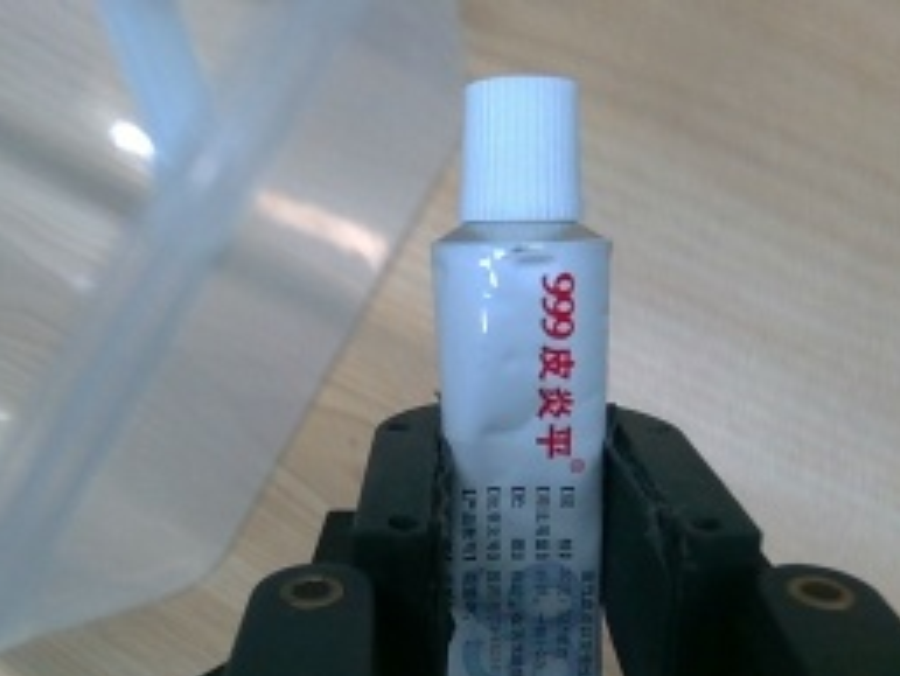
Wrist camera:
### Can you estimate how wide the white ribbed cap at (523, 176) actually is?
1.4 cm.

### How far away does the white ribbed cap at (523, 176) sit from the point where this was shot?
9.2 cm.

